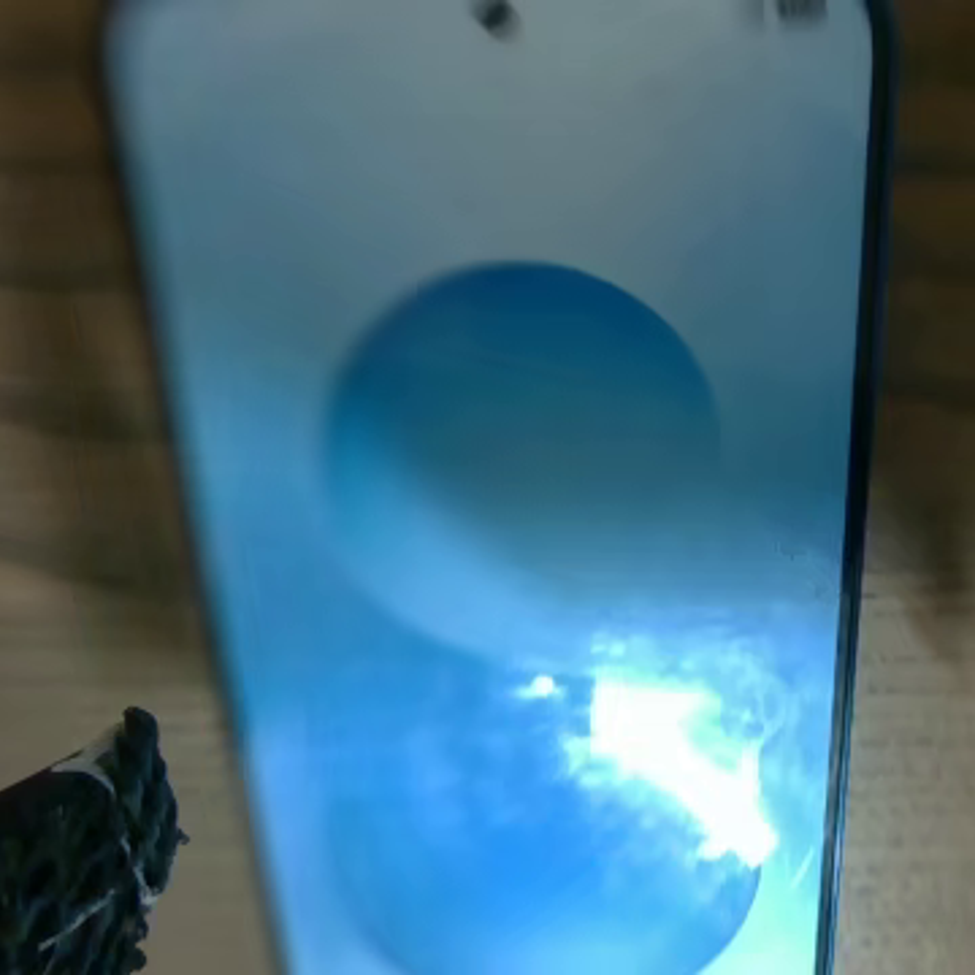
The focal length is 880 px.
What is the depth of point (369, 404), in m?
0.098
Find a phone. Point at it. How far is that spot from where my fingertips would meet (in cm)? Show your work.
Where the fingertips would meet: pixel (588, 799), depth ≈ 9.5 cm
Phone: pixel (510, 212), depth ≈ 9.2 cm
Forward = object depth - fingertip depth = 9.2 - 9.5 = -0.3 cm
Right of the fingertips ≈ -0.8 cm
Down from the fingertips ≈ -6.3 cm
Total distance = √(forward² + right² + down²) = √((-0.3)² + (-0.8)² + (-6.3)²) = 6.4 cm
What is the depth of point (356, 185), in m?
0.091
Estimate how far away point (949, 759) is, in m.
0.119
